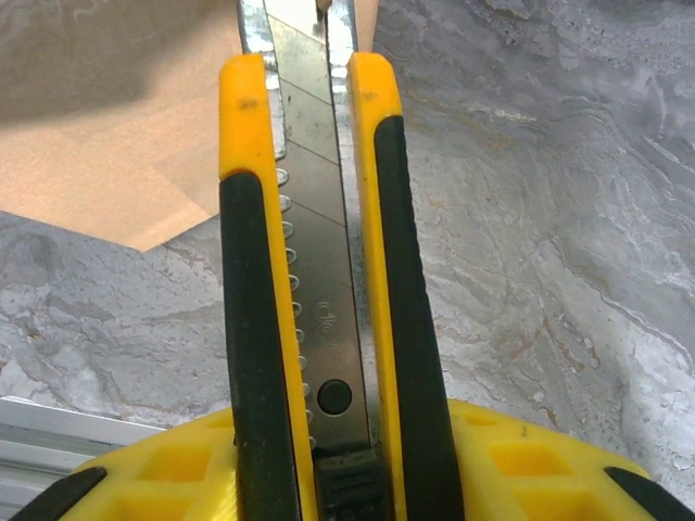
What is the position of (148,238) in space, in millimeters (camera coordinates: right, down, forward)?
(-98, -11, 206)

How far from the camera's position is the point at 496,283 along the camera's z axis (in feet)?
0.77

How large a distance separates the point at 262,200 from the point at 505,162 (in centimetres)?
21.2

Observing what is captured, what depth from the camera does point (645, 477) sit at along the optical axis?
6.0cm

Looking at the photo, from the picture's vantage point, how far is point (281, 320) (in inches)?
2.45

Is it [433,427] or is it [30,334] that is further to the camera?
[30,334]

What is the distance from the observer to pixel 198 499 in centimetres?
5.6

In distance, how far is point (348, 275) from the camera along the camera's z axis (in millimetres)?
74

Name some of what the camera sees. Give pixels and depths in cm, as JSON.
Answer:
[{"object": "utility knife", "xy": [315, 271], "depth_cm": 7.3}]

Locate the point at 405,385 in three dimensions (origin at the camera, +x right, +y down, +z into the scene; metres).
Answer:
(0.008, 0.019, 0.063)

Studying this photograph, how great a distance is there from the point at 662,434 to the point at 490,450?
23.5 cm

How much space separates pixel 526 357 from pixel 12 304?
0.915 ft

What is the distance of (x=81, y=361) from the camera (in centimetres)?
22.3

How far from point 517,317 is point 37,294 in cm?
26.1

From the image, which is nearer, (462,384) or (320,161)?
(320,161)

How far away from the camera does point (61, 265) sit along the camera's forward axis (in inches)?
8.90

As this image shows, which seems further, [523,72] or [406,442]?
[523,72]

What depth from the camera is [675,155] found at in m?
0.25
